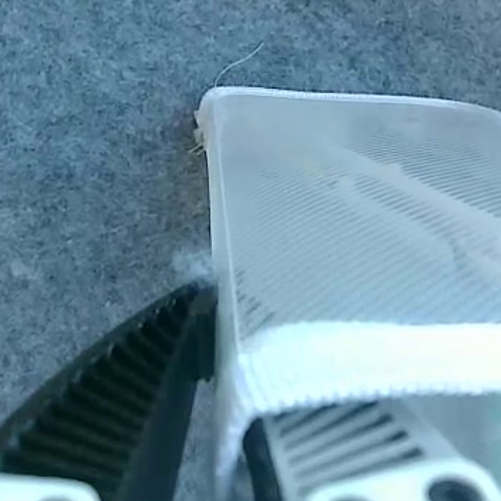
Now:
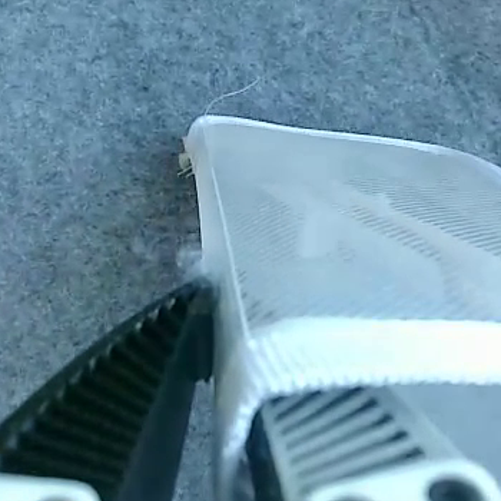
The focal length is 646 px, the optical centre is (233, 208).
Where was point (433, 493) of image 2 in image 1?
on the gripper
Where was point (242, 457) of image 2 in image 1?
on the gripper
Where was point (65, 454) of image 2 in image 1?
on the gripper
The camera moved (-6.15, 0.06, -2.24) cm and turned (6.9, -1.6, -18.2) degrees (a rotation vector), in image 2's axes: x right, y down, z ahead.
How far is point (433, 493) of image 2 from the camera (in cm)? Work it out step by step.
Match in image 1: it moves with the camera, so can't triangulate
Depth by eye: about 7.4 cm
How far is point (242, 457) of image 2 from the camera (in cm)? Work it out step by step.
Match in image 1: it moves with the camera, so can't triangulate
Depth by eye: about 9.9 cm
